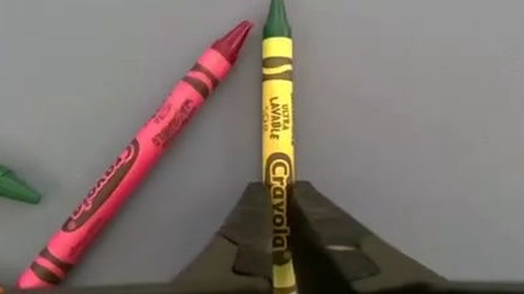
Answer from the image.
Input: To make the centring error on the pink crayon worse, should the camera be rotated left or right?
Output: right
Input: Suppose the right side of the image were blacked out. Would the pink crayon be hidden?
Output: no
